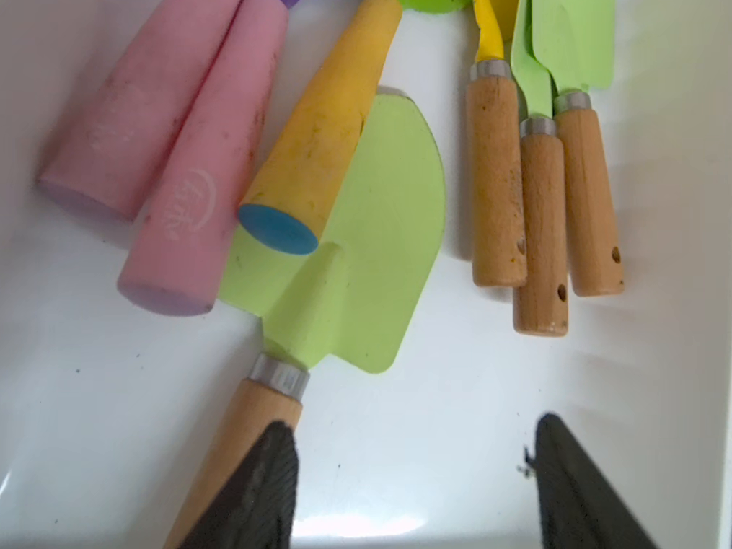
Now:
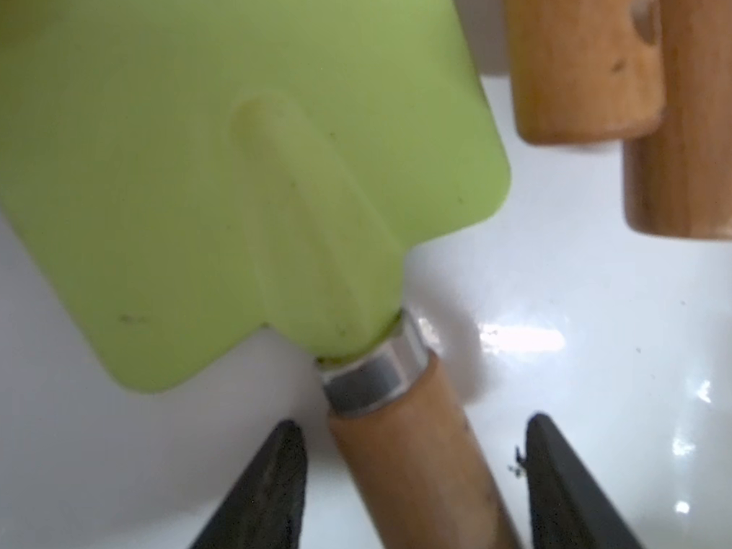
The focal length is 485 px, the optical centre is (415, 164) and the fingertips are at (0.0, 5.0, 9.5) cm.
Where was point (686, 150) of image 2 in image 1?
[536, 294]
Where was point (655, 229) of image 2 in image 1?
[524, 328]
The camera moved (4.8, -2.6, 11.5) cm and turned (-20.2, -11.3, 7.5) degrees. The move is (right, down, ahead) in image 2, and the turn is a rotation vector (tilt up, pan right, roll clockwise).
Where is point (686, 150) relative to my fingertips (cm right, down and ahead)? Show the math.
Match in image 1: (536, 294)
Lens distortion: small, but non-square pixels can throw off triangulation
Estimated depth ≈ 7.8 cm
Right of the camera = (x − centre x) × depth / focal length = (686 − 415) × 7.8 / 485 = 4.4 cm
Down from the camera = (y − centre y) × depth / focal length = (150 − 164) × 7.8 / 485 = -0.2 cm
From the fingertips = (right, down, depth) − fingertips = (4.4, -0.2, 7.8) − (0.0, 5.0, 9.5) = (4.4, -5.2, -1.7) cm
Between the fingers? no
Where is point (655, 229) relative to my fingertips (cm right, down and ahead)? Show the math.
Match in image 1: (524, 328)
Lens distortion: small, but non-square pixels can throw off triangulation
Estimated depth ≈ 8.4 cm
Right of the camera = (x − centre x) × depth / focal length = (655 − 415) × 8.4 / 485 = 4.2 cm
Down from the camera = (y − centre y) × depth / focal length = (229 − 164) × 8.4 / 485 = 1.1 cm
From the fingertips = (right, down, depth) − fingertips = (4.2, 1.1, 8.4) − (0.0, 5.0, 9.5) = (4.2, -3.9, -1.1) cm
Between the fingers? no
